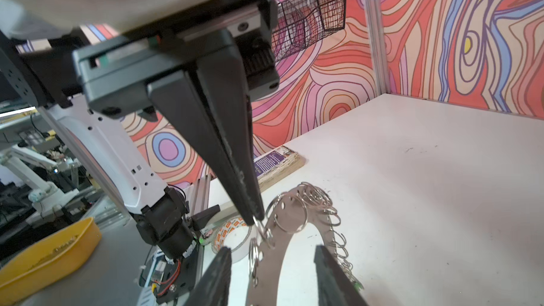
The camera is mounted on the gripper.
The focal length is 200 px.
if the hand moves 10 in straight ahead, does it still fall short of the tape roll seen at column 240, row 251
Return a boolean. False
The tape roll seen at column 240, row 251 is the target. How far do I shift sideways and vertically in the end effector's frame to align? Left 0.062 m, down 0.259 m
